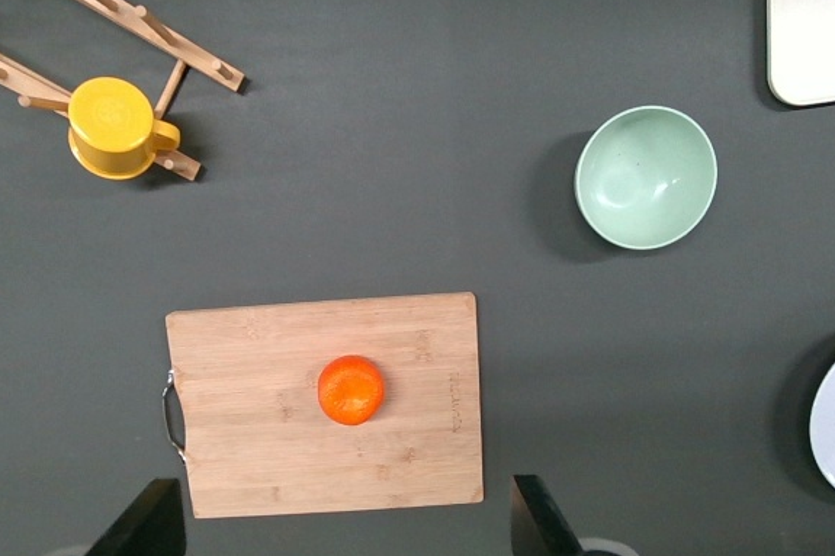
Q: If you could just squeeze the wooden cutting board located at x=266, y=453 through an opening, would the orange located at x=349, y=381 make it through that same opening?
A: Yes
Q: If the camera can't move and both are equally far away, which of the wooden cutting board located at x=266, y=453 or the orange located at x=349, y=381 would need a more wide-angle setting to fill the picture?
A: The wooden cutting board
